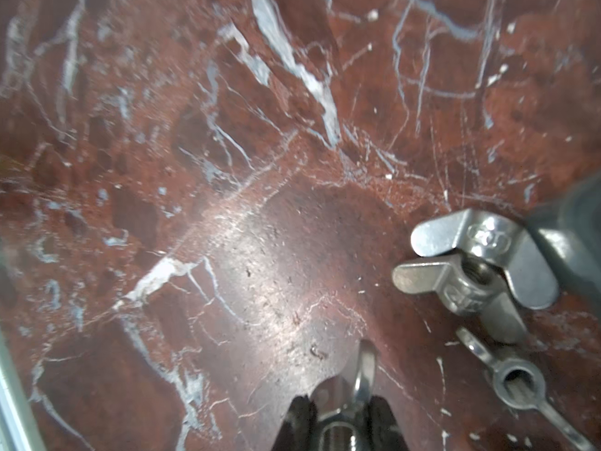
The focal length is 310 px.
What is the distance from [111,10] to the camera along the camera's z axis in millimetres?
186

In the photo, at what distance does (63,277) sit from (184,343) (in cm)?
8.4

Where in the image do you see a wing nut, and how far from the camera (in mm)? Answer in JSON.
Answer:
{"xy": [338, 445], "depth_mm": 72}

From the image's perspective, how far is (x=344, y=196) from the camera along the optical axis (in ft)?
0.47

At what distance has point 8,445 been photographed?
206mm

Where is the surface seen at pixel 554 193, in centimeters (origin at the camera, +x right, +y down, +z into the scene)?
(10.4, -1.2, 11.5)

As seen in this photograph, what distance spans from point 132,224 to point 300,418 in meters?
0.14

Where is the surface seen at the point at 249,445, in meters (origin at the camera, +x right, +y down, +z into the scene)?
(-0.025, 0.103, 0.156)

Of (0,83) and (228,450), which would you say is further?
(0,83)

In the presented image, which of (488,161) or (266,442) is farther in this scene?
(266,442)

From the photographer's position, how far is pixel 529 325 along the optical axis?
0.12 meters

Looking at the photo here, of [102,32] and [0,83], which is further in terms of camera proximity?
[0,83]

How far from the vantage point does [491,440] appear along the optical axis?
12.1 cm

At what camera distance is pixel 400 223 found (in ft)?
0.44

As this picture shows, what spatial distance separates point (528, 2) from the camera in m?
0.12

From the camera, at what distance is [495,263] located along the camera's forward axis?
0.11m

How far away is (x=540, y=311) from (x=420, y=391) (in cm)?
6.0

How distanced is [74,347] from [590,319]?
25.8 centimetres
